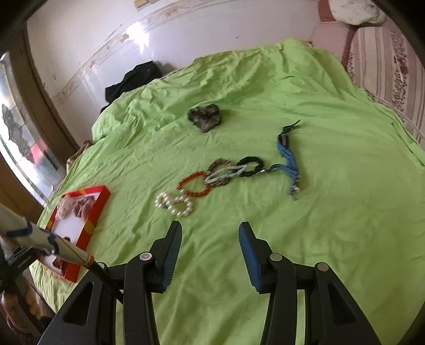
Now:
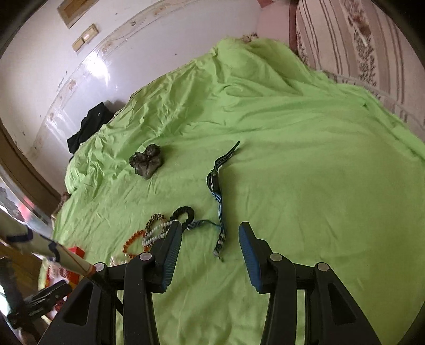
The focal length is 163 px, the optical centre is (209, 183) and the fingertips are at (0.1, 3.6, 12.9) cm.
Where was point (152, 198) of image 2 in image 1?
[214, 146]
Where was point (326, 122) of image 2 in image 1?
[365, 125]
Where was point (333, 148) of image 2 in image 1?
[370, 142]
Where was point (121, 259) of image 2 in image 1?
[174, 195]
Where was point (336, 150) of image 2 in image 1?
[372, 143]
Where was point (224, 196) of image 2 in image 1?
[294, 153]
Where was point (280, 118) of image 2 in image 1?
[330, 113]
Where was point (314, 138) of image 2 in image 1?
[357, 132]
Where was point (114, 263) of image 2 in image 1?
[166, 197]
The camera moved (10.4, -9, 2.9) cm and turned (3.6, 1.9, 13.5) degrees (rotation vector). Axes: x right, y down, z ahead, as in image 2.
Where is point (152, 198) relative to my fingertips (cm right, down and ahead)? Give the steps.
Same point in image 1: (214, 146)
Lens distortion: small
Corrected for the turn = (214, 146) rotated by (-3.6, -1.9, -13.5) degrees = (201, 157)
Disparity in x = 201 - 152 = 49 px
Pixels from centre = 201 - 209 = -8 px
Depth = (focal length * move right - pixels from centre * move ahead) / disparity = (163 * 10.4 - (-8) * 2.9) / 49 = (1695.2 - (-23.2)) / 49 = 1718.4 / 49 = 35.1 cm
Right of the camera: about -12.9 cm
Down from the camera: about 3.3 cm
From the fingertips = (right, down, depth) - fingertips = (-12.9, 3.3, 35.1) - (0.1, 3.6, 12.9) = (-13.0, -0.3, 22.2) cm
Would the fingertips close on that exact spot? no
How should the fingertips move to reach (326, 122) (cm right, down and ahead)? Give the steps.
Same point in image 1: (365, 125)
Lens distortion: too large to triangulate
Depth: about 21.7 cm
Right of the camera: about 20.5 cm
Down from the camera: about -10.7 cm
From the fingertips = (right, down, depth) - fingertips = (20.5, -10.7, 21.7) - (0.1, 3.6, 12.9) = (20.4, -14.3, 8.8) cm
Would the fingertips close on that exact spot? no
